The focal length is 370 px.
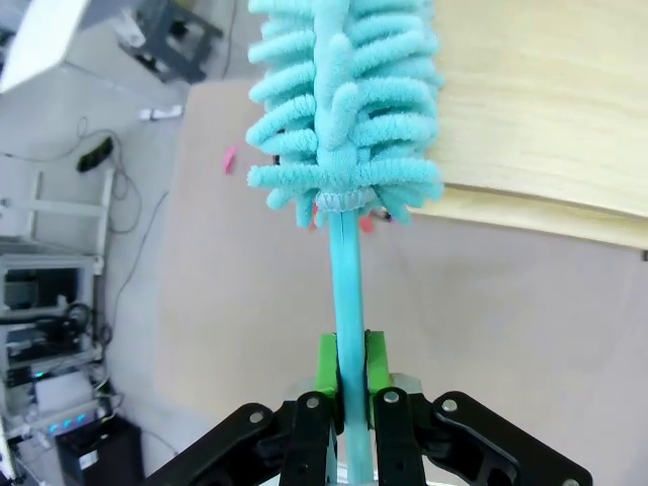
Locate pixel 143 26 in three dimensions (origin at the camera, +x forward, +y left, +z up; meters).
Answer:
(1.284, 0.828, 0.996)

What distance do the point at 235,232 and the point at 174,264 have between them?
141 millimetres

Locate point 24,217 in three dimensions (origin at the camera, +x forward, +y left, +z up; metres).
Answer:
(2.161, 2.367, 0.252)

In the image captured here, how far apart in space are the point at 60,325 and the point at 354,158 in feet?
6.641

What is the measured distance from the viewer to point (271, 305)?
55.9 centimetres

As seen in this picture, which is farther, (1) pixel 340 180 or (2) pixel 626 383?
(2) pixel 626 383

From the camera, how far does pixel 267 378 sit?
0.562 m

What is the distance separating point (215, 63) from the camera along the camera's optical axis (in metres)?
1.654

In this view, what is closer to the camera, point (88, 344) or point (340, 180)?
point (340, 180)

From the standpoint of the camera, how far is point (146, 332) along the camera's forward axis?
5.598ft

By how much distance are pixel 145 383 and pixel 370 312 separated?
1.701 m

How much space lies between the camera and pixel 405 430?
0.091 metres

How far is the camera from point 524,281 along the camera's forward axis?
451 millimetres

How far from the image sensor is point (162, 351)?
62.7 cm

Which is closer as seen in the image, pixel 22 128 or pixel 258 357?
pixel 258 357

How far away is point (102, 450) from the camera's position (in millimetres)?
1401

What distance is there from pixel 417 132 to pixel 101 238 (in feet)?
6.976

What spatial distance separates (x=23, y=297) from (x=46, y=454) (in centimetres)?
141.4

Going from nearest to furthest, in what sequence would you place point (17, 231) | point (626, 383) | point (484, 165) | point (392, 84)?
1. point (392, 84)
2. point (484, 165)
3. point (626, 383)
4. point (17, 231)

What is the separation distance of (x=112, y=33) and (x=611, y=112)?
9.031ft

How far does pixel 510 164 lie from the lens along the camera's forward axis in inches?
12.09

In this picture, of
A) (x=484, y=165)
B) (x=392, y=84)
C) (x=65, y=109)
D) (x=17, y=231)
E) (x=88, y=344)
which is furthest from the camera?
(x=17, y=231)

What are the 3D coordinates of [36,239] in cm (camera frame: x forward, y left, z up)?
(206.7, 210.8, 7.3)
